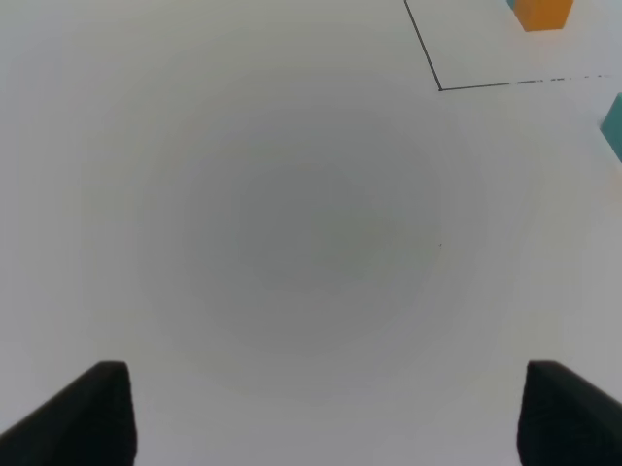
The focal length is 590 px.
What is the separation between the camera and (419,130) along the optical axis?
505 millimetres

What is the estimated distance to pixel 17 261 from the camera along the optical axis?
0.413 m

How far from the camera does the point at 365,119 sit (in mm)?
511

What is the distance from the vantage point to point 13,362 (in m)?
0.366

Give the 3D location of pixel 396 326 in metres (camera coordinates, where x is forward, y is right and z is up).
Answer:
(0.389, 0.053, -0.059)

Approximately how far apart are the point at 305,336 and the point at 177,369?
0.082 m

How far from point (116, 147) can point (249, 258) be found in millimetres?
159

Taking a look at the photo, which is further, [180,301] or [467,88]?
[467,88]

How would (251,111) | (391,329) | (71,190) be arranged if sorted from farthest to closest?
(251,111) > (71,190) > (391,329)

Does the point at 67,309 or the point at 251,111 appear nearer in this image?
the point at 67,309

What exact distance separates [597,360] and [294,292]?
198 mm

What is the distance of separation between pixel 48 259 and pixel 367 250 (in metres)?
0.225

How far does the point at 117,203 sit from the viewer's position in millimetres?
447

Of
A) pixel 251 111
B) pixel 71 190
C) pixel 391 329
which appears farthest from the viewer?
pixel 251 111

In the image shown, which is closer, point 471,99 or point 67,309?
point 67,309

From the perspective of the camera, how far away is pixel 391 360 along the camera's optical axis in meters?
0.374

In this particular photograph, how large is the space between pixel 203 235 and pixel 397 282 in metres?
0.144

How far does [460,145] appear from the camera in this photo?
0.495m

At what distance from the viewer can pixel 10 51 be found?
556mm

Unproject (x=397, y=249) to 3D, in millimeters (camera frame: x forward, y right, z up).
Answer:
(427, 59, -9)

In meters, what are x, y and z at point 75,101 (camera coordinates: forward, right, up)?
(0.516, -0.209, 0.117)

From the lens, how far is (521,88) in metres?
0.541

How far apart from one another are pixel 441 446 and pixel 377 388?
0.159ft
